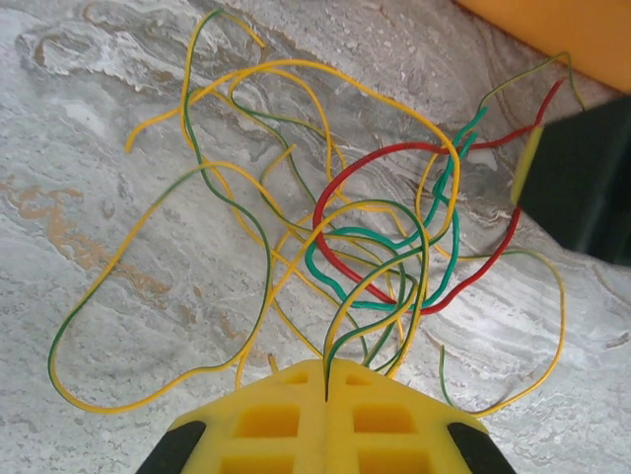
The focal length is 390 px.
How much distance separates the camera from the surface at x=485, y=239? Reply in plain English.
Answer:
About 21.5 centimetres from the camera.
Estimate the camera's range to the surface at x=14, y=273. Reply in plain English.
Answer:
Close to 13.6 centimetres.
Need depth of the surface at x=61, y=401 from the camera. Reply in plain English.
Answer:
13.5 centimetres.
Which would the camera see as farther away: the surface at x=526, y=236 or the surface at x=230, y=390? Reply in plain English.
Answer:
The surface at x=526, y=236, I'd say.
